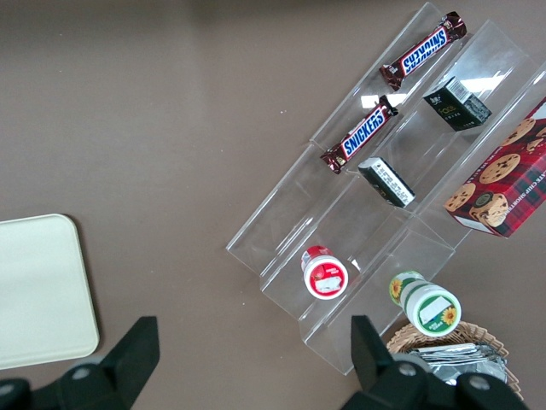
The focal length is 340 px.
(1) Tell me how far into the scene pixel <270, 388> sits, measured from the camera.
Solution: 625 mm.
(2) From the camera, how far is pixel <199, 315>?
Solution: 605 mm.
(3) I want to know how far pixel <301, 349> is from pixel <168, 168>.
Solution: 402 mm.
